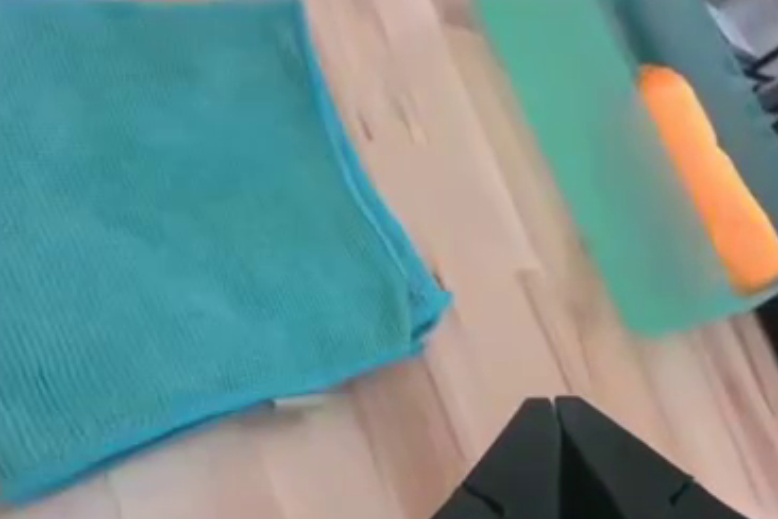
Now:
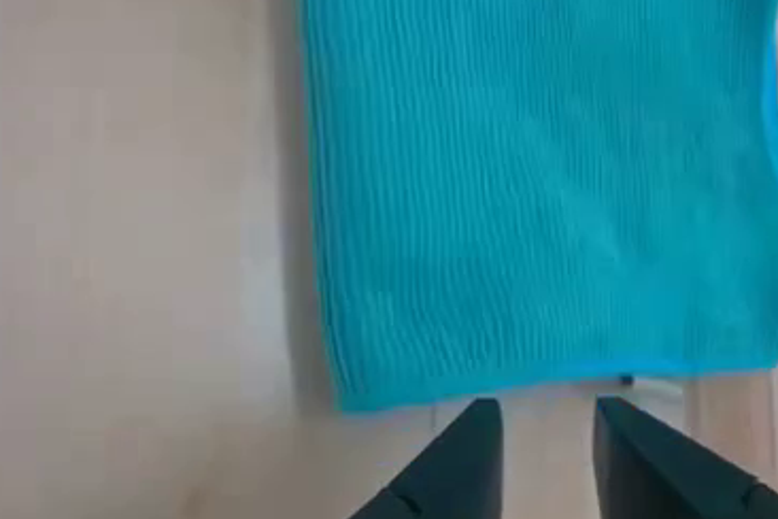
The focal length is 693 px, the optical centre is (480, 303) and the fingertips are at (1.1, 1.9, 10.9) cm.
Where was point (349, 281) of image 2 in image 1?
out of view
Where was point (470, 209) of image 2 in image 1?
[81, 316]
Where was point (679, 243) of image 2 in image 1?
[293, 286]
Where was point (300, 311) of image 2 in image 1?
out of view
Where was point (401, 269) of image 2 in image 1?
[25, 380]
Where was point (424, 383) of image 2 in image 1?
[65, 460]
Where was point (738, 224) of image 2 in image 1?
[342, 258]
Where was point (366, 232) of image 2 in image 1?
out of view
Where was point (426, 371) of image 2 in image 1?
[66, 449]
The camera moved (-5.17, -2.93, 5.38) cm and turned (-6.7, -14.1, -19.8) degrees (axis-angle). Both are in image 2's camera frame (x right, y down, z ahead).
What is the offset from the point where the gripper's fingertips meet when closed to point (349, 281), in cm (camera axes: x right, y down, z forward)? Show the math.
Match in image 1: out of view, so can't triangulate
Estimated depth ≈ 14.7 cm
Right of the camera = (x − centre x) × depth / focal length = (349 − 480) × 14.7 / 693 = -2.8 cm
Down from the camera = (y − centre y) × depth / focal length = (281 − 303) × 14.7 / 693 = -0.5 cm
Offset = (right, down, depth) − fingertips = (-2.8, -0.5, 14.7) − (1.1, 1.9, 10.9) = (-3.9, -2.4, 3.8) cm
Between the fingers? no
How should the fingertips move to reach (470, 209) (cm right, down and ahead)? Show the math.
Match in image 1: (81, 316)
Lens distortion: small
Without the rotation = (81, 316) rotated by (6.7, 14.1, 19.8) degrees = (307, 141)
Disparity in x = 307 − 470 = -163 px
Pixels from centre = 307 − 480 = -173 px
Depth = (focal length × move right − pixels from centre × move ahead) / disparity = (693 × (-5.17) − (-173) × 5.38) / (-163) = (-3582.81 − (-930.74)) / (-163) = -2652.07 / (-163) = 16.3 cm
Right of the camera = (x − centre x) × depth / focal length = (470 − 480) × 16.3 / 693 = -0.2 cm
Down from the camera = (y − centre y) × depth / focal length = (209 − 303) × 16.3 / 693 = -2.2 cm
Offset = (right, down, depth) − fingertips = (-0.2, -2.2, 16.3) − (1.1, 1.9, 10.9) = (-1.3, -4.1, 5.4) cm
Between the fingers? no
